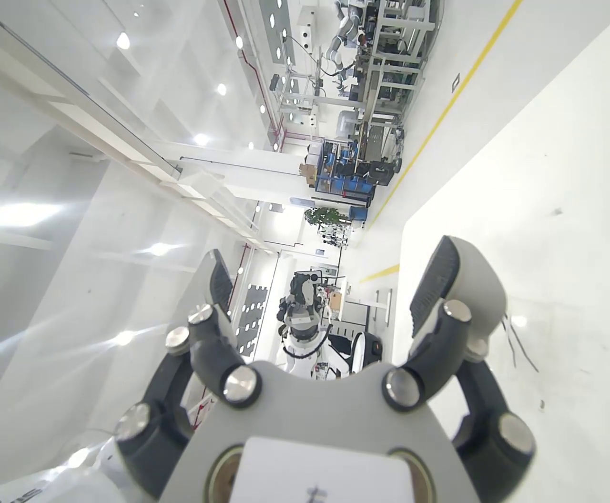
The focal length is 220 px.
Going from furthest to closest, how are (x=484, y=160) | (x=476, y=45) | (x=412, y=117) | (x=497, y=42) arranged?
1. (x=412, y=117)
2. (x=476, y=45)
3. (x=497, y=42)
4. (x=484, y=160)

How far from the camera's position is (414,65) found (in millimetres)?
3242

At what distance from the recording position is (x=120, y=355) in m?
4.562

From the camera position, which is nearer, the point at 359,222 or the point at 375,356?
the point at 375,356

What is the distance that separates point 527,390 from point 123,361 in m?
6.779

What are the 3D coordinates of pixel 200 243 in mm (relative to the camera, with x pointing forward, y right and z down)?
(6983, -4059, 276)

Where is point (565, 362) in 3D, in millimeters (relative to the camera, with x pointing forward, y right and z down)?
(203, 233, 123)

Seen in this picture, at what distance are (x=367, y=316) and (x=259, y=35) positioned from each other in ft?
25.749

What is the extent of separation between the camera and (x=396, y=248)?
293.9 centimetres

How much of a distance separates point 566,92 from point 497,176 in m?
0.120

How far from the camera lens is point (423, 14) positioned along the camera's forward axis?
2.917m

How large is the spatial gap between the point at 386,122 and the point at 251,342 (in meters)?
7.168

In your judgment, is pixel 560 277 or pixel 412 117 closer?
pixel 560 277

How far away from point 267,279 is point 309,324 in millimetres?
8127

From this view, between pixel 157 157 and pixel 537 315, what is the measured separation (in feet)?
21.136

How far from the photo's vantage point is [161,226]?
5907 millimetres

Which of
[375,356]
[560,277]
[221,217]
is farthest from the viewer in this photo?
[221,217]

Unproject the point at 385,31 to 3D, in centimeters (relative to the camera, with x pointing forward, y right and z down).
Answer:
(311.2, 90.7, -298.9)

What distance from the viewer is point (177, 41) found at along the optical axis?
185.96 inches

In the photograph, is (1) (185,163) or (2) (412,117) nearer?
(2) (412,117)

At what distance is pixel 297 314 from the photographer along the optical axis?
0.403 meters

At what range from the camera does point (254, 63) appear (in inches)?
247.98

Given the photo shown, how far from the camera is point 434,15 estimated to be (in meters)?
2.922
